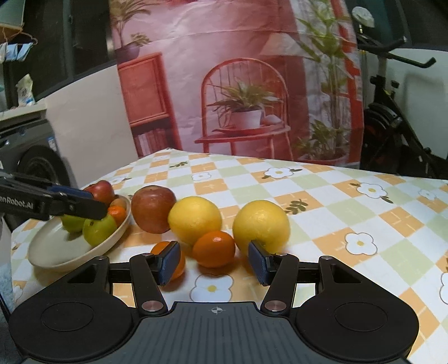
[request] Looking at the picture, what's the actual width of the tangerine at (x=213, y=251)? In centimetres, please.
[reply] 4.1 centimetres or so.
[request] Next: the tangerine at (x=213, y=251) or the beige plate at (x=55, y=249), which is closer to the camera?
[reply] The closer one is the tangerine.
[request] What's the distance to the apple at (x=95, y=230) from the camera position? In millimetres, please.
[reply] Around 222 millimetres.
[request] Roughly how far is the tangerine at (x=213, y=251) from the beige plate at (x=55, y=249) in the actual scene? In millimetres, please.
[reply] Looks like 260 millimetres.
